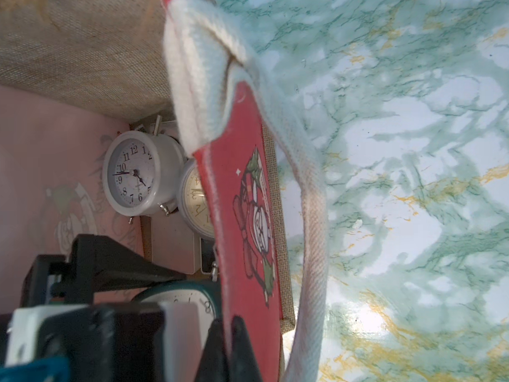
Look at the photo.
What is the depth value of the white clock at <143, 162> in cm? Answer: 27.2
How big is the sideways gap from the hand to the white clock at <143, 162>, and which way in cm? Positive means right. Answer: -7.0
